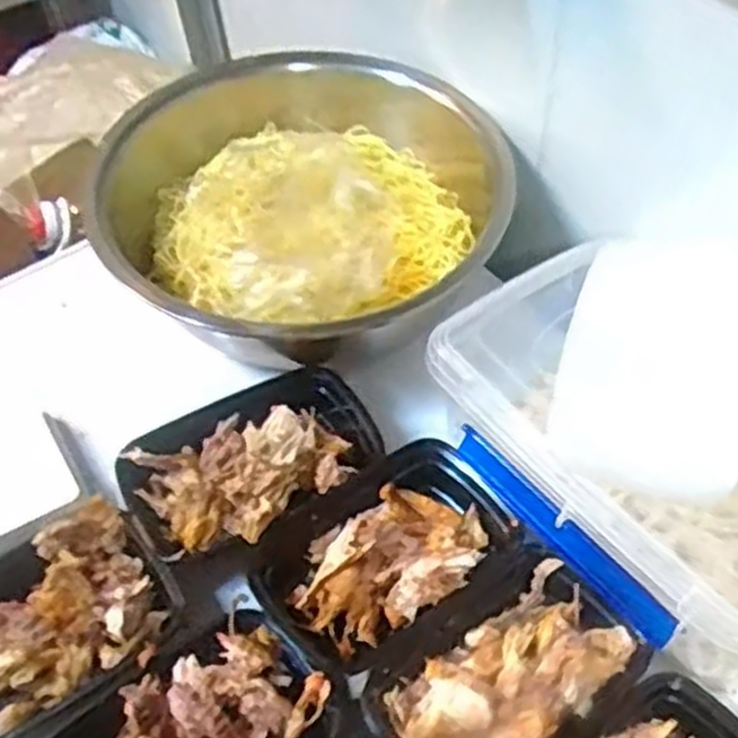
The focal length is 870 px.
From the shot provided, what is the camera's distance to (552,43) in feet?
2.81

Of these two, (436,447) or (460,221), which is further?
(460,221)

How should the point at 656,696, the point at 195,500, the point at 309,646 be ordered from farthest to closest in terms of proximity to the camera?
the point at 195,500
the point at 309,646
the point at 656,696

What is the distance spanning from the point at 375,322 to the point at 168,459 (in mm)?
221

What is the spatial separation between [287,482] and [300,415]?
6.2 cm

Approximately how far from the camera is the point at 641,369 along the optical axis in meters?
0.61

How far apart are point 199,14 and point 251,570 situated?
1.00m

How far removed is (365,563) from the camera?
699 millimetres

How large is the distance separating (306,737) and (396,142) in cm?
69.0

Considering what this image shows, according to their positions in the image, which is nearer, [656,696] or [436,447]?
[656,696]

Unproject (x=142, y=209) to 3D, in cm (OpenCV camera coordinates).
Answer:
(-22.8, -16.0, 96.1)

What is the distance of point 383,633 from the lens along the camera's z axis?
2.251 feet

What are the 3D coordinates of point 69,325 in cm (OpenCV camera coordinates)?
(-32.6, -4.3, 102.5)

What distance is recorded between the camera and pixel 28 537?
73.0 centimetres

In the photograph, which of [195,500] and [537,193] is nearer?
[195,500]

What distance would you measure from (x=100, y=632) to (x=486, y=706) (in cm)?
30.7

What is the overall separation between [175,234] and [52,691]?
1.499 ft

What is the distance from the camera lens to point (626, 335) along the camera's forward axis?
2.049 feet

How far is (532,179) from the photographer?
92.8 centimetres

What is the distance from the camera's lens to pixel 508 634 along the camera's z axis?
0.65 meters

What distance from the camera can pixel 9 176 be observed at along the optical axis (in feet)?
4.19

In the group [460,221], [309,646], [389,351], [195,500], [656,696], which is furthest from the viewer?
[460,221]

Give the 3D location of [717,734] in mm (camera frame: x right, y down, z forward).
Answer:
(255, 268, 585)
